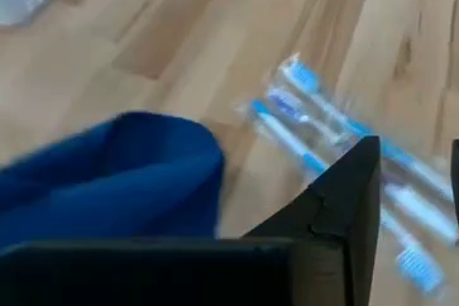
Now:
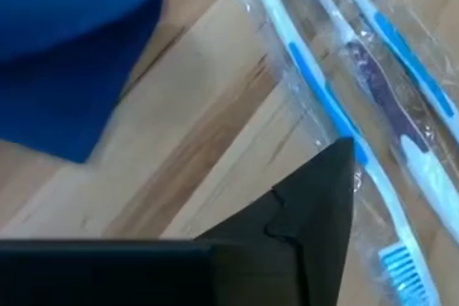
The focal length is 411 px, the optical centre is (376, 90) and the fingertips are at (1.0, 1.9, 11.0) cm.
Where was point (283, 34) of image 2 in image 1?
[299, 151]
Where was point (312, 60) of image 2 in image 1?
[320, 159]
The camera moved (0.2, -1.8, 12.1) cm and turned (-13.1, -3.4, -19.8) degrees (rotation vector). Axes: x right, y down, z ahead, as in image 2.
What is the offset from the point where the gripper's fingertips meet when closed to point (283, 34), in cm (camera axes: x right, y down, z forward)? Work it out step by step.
In image 1: (299, 151)
Lens distortion: small
Without the rotation = (299, 151) rotated by (13.1, 3.4, 19.8) degrees = (324, 33)
Disparity in x = 324 − 283 = 41 px
Pixels from centre = 324 − 376 = -52 px
Depth = (focal length × move right − pixels from centre × move ahead) / disparity = (411 × 0.2 − (-52) × 12.1) / 41 = (82.2 − (-629.2)) / 41 = 711.4 / 41 = 17.4 cm
Right of the camera = (x − centre x) × depth / focal length = (283 − 376) × 17.4 / 411 = -3.9 cm
Down from the camera = (y − centre y) × depth / focal length = (34 − 90) × 17.4 / 411 = -2.4 cm
From the fingertips = (right, down, depth) − fingertips = (-3.9, -2.4, 17.4) − (1.0, 1.9, 11.0) = (-4.9, -4.3, 6.4) cm
Between the fingers? no
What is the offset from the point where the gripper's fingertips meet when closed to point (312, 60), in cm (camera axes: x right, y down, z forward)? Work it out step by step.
In image 1: (320, 159)
Lens distortion: small
Without the rotation = (320, 159) rotated by (13.1, 3.4, 19.8) degrees = (341, 47)
Disparity in x = 341 − 312 = 29 px
Pixels from centre = 341 − 376 = -35 px
Depth = (focal length × move right − pixels from centre × move ahead) / disparity = (411 × 0.2 − (-35) × 12.1) / 29 = (82.2 − (-423.5)) / 29 = 505.7 / 29 = 17.4 cm
Right of the camera = (x − centre x) × depth / focal length = (312 − 376) × 17.4 / 411 = -2.7 cm
Down from the camera = (y − centre y) × depth / focal length = (60 − 90) × 17.4 / 411 = -1.3 cm
From the fingertips = (right, down, depth) − fingertips = (-2.7, -1.3, 17.4) − (1.0, 1.9, 11.0) = (-3.7, -3.2, 6.4) cm
Between the fingers? no
